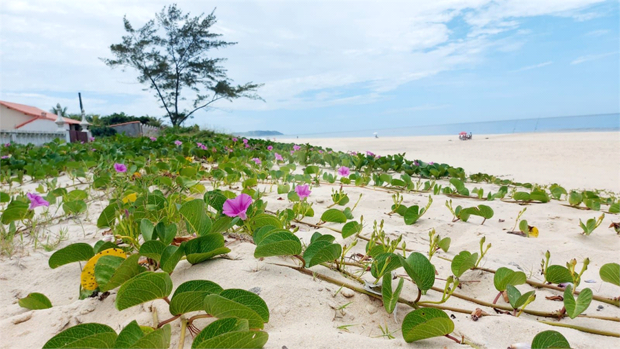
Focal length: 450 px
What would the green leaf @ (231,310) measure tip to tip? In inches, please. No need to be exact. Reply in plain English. I'd put the green leaf @ (231,310) at 3 in.
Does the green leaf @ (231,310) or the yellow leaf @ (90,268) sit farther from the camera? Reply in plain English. The yellow leaf is further.
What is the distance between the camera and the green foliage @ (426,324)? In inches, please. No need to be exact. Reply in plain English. Roughly 21 in.
